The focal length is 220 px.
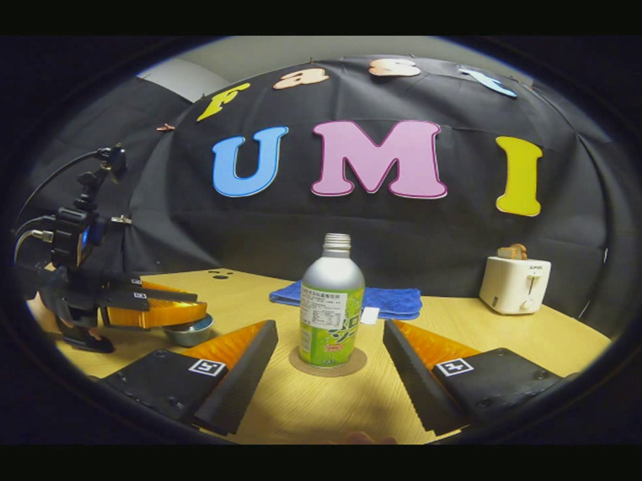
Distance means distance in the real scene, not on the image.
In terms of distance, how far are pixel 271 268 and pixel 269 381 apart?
536 mm

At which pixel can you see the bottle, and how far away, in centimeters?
(332, 314), 20.5 centimeters

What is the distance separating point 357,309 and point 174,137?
1.152 m

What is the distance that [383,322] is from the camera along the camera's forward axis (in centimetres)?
37.7

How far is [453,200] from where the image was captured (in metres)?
0.469

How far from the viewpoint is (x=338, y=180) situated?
579 mm

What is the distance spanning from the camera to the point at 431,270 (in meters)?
0.527

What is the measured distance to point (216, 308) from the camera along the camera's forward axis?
1.326 ft

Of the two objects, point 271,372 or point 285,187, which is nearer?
point 271,372

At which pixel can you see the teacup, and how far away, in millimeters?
(189, 332), 210 millimeters

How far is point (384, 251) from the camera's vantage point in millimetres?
568

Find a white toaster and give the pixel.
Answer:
(513, 286)

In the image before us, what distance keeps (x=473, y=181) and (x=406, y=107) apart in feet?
1.038

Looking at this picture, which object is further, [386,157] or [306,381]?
[386,157]

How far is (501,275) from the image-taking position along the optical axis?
13.60 inches

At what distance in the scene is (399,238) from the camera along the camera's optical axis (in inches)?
21.47

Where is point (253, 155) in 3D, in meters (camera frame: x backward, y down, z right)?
(-0.643, -0.329, -0.231)

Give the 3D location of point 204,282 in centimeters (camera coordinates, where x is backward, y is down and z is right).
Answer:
(-60.9, 15.5, -38.4)

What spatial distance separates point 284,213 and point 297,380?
1.790ft

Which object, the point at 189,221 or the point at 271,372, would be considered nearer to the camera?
the point at 271,372
